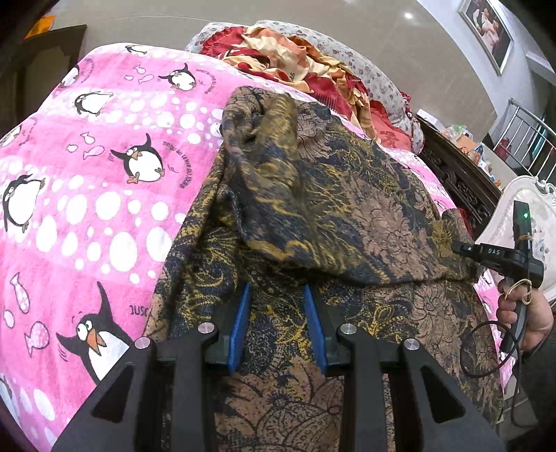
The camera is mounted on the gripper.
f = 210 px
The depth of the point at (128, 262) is 9.3 cm.
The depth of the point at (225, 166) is 14.6 cm.
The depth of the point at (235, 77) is 21.9 cm.
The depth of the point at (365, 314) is 13.1 cm.
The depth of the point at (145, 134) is 14.9 cm.
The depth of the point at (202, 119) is 19.0 cm.
